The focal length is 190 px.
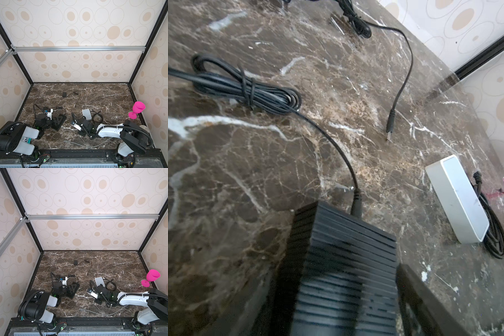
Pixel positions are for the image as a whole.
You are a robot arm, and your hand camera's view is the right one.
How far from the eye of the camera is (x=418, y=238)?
7.50 inches

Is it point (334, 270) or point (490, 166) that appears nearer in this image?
point (334, 270)

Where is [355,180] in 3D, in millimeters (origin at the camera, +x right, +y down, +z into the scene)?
(16, 11, 163)

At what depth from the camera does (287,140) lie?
0.138 m

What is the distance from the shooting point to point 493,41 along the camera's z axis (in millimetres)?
654

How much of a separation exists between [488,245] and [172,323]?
0.365 meters

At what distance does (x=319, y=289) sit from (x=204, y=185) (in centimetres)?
7.5

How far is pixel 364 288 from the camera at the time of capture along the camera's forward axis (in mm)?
93

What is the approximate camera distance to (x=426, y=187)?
9.46 inches

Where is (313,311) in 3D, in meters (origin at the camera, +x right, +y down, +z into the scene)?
(-0.009, 0.055, 0.077)

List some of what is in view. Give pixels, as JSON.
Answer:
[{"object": "black switch", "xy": [348, 232]}, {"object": "bundled black cord", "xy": [248, 87]}]

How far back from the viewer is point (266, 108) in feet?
0.418

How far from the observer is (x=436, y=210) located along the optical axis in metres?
0.236

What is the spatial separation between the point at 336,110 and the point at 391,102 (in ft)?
0.387

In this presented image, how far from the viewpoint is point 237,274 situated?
0.300 feet

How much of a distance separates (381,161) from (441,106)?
30.9 centimetres

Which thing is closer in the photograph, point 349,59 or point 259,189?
point 259,189

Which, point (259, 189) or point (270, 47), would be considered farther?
point (270, 47)
